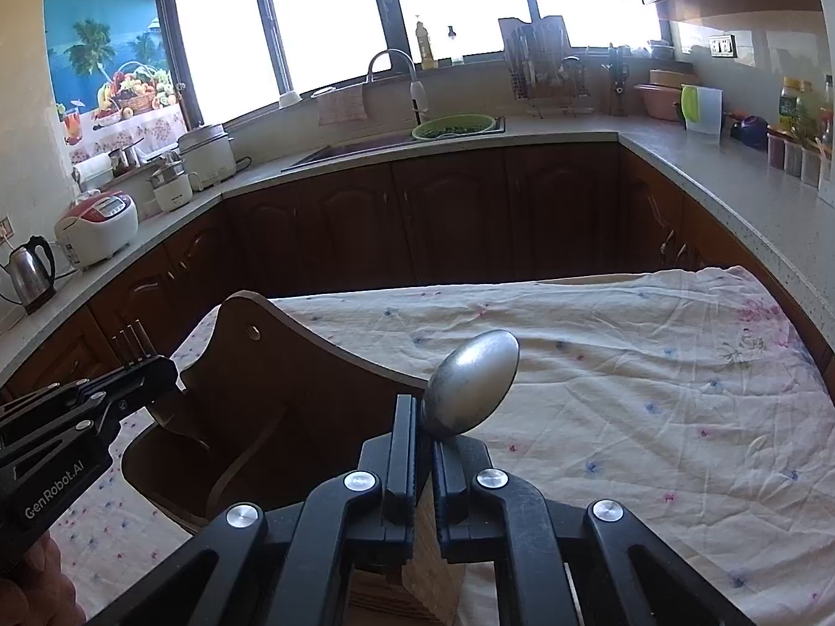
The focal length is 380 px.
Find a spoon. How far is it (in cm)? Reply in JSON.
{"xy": [469, 384], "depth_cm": 9.2}
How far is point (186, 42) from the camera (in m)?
1.567
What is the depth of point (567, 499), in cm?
21.1
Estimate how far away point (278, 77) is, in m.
1.667
